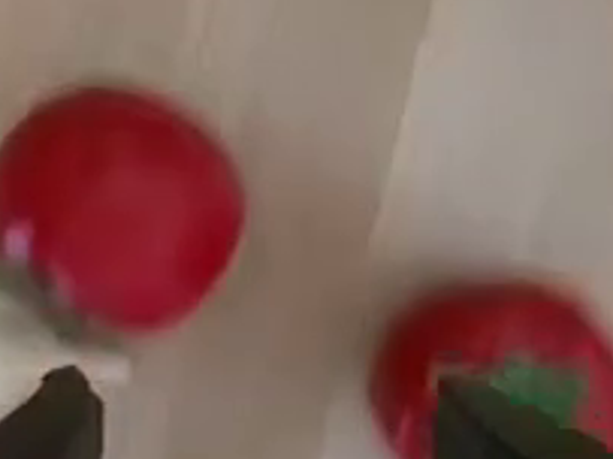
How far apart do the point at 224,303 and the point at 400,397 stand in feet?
0.208

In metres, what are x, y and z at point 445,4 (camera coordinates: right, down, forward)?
(0.040, -0.067, 0.300)

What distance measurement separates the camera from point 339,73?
29.9 cm

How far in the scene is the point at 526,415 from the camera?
10.0cm

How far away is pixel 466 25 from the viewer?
30.0 centimetres

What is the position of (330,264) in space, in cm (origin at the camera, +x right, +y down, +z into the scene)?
(0.6, 1.1, 30.1)

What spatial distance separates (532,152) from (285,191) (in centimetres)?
7.4

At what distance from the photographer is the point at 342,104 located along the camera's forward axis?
29.9 cm

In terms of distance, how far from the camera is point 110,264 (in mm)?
238

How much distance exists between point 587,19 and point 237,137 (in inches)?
4.26

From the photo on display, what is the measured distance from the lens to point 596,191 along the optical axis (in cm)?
30.3

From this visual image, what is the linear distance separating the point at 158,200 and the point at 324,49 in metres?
0.086

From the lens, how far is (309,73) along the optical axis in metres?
0.299

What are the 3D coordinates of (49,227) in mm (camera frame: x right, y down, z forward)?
(-64, 0, 236)

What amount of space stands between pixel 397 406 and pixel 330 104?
0.092 meters

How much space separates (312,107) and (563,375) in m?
0.108

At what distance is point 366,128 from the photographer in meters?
0.300

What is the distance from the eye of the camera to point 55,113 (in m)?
0.244
